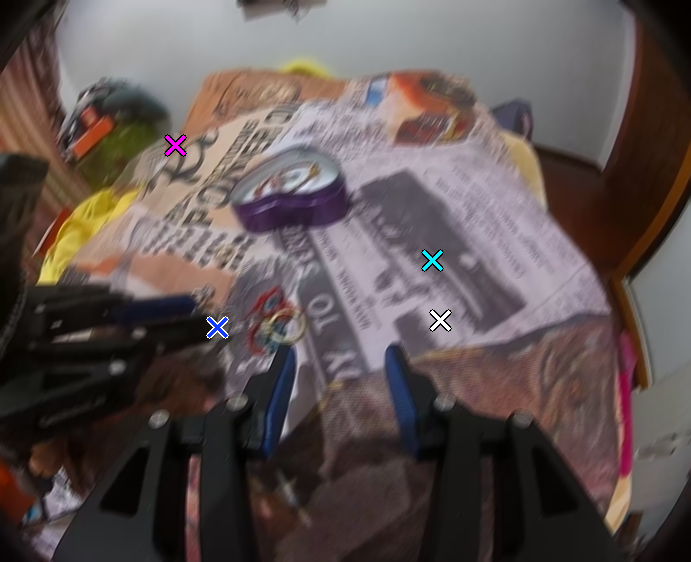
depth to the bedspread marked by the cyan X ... 16.9 centimeters
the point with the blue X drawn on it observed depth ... 16.2 centimeters
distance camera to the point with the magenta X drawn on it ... 51.1 centimeters
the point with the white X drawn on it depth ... 13.8 centimeters
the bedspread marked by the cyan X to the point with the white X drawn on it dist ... 4.8 centimeters
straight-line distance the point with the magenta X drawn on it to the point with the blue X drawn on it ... 60.9 centimeters
